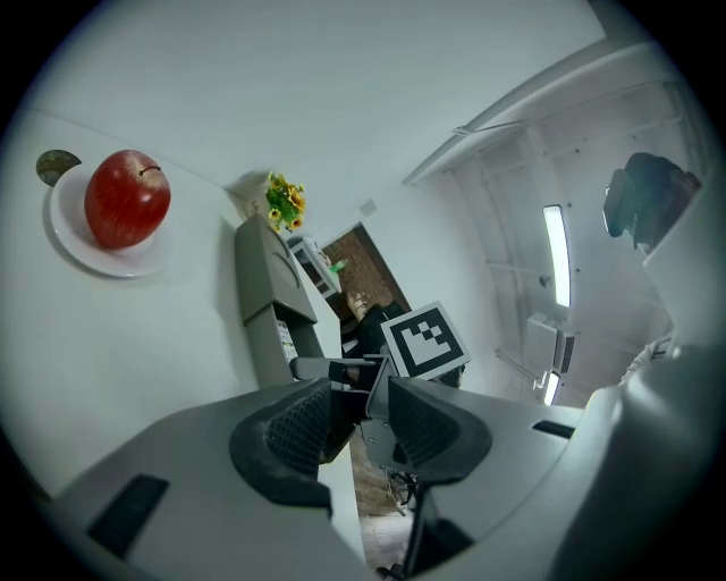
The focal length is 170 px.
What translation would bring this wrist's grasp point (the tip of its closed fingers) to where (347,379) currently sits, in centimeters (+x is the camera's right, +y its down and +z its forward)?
(-2.4, 3.3, 5.0)

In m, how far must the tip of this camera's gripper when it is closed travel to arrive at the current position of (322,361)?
0.083

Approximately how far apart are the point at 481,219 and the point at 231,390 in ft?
10.688

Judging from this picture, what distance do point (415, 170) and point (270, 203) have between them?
6.149ft

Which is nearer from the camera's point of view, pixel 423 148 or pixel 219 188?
pixel 219 188

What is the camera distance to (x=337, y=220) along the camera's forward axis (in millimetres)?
2180

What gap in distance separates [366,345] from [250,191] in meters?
1.418

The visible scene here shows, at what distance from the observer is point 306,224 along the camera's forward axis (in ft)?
4.503

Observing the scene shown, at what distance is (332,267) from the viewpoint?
1.760 metres

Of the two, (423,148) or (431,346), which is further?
(423,148)

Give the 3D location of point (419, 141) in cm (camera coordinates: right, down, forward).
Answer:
(34.9, -96.4, 83.8)

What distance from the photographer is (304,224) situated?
4.275 ft

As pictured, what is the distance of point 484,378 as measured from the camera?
3476mm

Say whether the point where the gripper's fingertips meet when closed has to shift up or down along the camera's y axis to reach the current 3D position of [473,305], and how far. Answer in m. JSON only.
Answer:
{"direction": "down", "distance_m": 0.175}

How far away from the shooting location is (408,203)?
7.476ft

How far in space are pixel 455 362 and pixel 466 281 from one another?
3145 mm

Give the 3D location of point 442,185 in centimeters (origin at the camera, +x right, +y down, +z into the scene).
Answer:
(124.3, -170.2, 228.0)

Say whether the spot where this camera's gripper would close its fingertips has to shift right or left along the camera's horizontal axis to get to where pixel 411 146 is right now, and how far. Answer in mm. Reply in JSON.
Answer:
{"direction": "right", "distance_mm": 299}

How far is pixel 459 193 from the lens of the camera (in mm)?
2346

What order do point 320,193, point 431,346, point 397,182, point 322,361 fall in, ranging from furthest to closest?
1. point 397,182
2. point 320,193
3. point 322,361
4. point 431,346

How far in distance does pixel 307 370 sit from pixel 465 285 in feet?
10.431

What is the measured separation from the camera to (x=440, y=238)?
2483 mm

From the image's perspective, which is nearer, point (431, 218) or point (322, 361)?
point (322, 361)

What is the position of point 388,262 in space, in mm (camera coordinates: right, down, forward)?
(363, -455, 2464)

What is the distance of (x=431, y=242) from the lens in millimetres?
2476

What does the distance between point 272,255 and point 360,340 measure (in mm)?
1408

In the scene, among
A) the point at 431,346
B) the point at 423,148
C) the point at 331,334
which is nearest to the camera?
the point at 431,346
